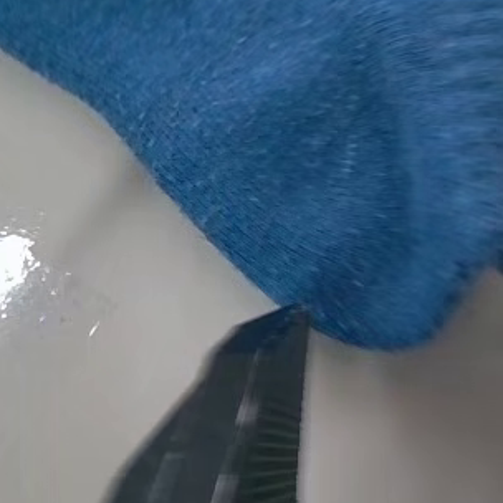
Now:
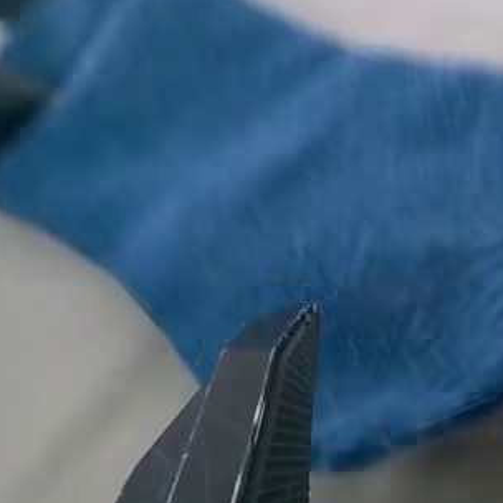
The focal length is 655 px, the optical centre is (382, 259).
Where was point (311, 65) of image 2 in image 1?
out of view
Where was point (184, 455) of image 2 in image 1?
on the gripper
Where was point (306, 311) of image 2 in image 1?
on the gripper
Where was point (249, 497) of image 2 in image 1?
on the gripper
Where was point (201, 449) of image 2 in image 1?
on the gripper
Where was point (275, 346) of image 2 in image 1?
on the gripper
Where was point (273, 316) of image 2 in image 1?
on the gripper
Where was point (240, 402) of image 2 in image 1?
on the gripper
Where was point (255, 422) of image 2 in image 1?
on the gripper
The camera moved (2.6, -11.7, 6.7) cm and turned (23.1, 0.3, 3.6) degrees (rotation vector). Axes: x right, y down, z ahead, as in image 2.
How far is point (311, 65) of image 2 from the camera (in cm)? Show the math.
Match in image 1: out of view, so can't triangulate
Depth by eye ≈ 15.2 cm
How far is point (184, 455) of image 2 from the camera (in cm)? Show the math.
Match in image 1: it moves with the camera, so can't triangulate
Depth by eye ≈ 6.5 cm
